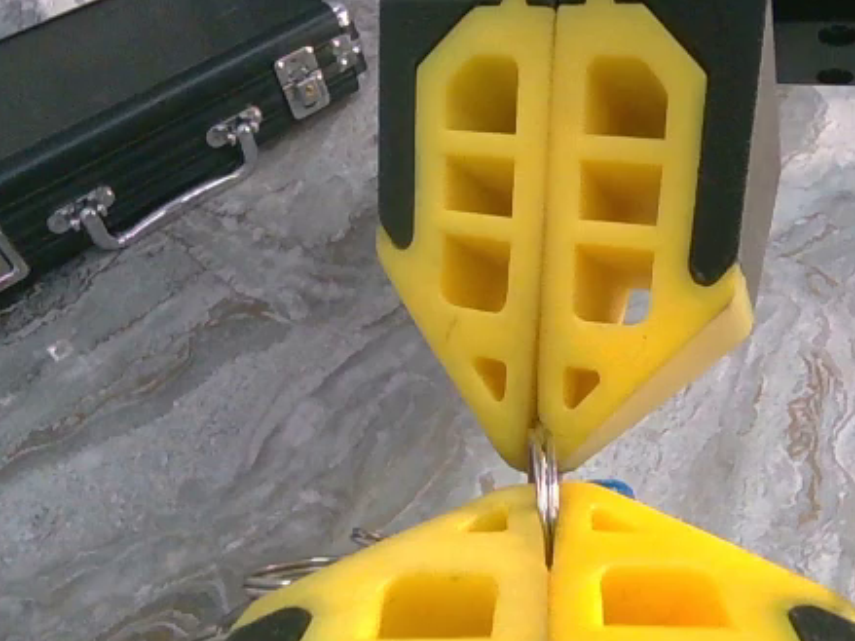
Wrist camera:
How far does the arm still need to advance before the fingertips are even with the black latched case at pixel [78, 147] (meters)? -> Approximately 0.310 m.
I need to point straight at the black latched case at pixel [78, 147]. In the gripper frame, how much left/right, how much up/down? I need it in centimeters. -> Move 24.4 cm to the left and 5.5 cm down.
